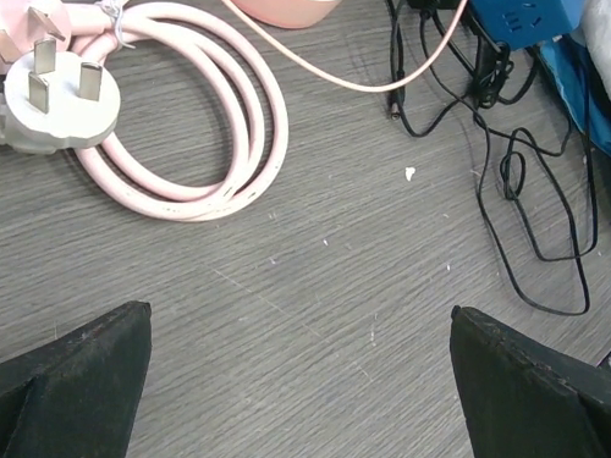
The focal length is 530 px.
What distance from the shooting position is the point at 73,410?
0.322 ft

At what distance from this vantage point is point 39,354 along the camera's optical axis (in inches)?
3.98

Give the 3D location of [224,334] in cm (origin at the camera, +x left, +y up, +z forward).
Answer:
(3.6, -4.7, 23.3)

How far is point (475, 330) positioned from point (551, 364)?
0.03 meters

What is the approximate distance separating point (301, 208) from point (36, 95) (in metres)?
0.14

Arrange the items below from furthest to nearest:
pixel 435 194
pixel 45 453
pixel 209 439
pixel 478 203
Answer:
pixel 478 203 → pixel 435 194 → pixel 209 439 → pixel 45 453

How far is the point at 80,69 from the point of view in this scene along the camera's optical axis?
0.580ft

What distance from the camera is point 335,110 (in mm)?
299

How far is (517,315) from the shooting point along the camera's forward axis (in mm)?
358

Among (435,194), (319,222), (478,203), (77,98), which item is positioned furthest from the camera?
(478,203)

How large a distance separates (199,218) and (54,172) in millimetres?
60

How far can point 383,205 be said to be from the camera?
306 millimetres

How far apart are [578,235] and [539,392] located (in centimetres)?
38.1

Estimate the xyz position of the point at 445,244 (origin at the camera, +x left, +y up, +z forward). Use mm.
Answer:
(-88, -10, 330)

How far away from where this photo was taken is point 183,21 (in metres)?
0.25

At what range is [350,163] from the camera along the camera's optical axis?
0.30 m

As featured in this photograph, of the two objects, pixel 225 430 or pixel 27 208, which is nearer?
pixel 27 208

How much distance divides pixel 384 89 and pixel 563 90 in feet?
0.66

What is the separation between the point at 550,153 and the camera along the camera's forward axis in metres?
0.42

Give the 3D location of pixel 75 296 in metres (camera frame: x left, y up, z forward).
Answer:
(0.088, -0.026, 0.201)

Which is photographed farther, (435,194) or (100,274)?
(435,194)

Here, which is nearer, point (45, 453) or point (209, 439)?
point (45, 453)

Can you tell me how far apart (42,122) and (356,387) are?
18.8 centimetres
